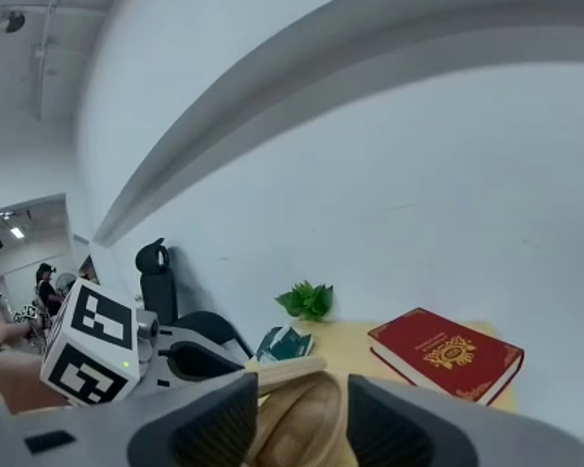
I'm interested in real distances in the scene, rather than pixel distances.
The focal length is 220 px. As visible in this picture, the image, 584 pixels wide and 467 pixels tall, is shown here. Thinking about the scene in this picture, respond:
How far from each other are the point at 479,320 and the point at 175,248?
136.6 centimetres

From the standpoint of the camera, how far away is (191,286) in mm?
1157

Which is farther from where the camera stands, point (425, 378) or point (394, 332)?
point (394, 332)

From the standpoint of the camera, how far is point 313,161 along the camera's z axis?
61.3cm

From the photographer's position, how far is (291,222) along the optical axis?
69.3cm

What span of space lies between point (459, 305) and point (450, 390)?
27.9 cm

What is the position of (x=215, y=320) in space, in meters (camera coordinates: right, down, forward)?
(-0.371, 0.408, 0.967)

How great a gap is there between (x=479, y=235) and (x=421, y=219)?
14.0cm

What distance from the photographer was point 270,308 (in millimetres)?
824

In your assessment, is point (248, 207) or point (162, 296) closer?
point (248, 207)

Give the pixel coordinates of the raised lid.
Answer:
(283, 374)

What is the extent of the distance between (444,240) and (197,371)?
0.55 meters

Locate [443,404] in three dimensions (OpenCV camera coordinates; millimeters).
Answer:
(57, 62, 57)

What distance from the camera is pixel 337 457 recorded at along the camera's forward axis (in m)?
0.21

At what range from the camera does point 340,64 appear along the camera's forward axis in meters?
0.51

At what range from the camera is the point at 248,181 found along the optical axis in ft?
2.50

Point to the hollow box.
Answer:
(289, 448)

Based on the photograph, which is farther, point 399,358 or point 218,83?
point 218,83

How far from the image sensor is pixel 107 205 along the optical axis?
1.37 m
